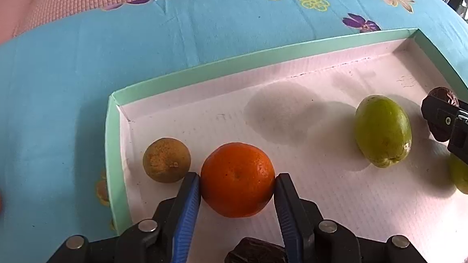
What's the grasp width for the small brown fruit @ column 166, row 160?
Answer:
2.6 centimetres
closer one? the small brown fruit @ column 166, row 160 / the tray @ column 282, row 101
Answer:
The small brown fruit
